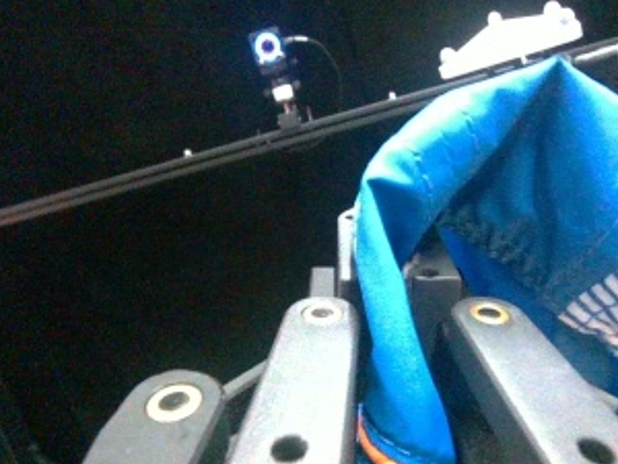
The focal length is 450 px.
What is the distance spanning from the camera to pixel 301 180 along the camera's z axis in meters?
1.18

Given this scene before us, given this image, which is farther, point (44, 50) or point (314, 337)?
point (44, 50)

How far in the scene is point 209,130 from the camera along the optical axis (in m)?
1.17

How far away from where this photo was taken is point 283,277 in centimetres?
123.8

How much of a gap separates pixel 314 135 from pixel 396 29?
0.34 metres

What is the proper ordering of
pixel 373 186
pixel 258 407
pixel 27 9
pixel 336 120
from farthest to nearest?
pixel 27 9 → pixel 336 120 → pixel 373 186 → pixel 258 407

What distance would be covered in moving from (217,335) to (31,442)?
618 millimetres

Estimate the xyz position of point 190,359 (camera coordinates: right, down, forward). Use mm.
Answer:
(-337, 366, 1307)

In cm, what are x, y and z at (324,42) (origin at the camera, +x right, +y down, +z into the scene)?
(3.9, -46.8, 110.0)

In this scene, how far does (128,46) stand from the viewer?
1.14 metres

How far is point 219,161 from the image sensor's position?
1.06 meters

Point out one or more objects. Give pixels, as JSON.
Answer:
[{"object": "blue cloth", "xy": [540, 188]}]

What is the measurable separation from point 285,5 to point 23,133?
753mm

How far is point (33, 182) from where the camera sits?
1227 millimetres

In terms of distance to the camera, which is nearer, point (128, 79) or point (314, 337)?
point (314, 337)

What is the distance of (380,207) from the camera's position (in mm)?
84

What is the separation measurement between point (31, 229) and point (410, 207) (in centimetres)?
140.7

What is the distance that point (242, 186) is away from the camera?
1189 mm
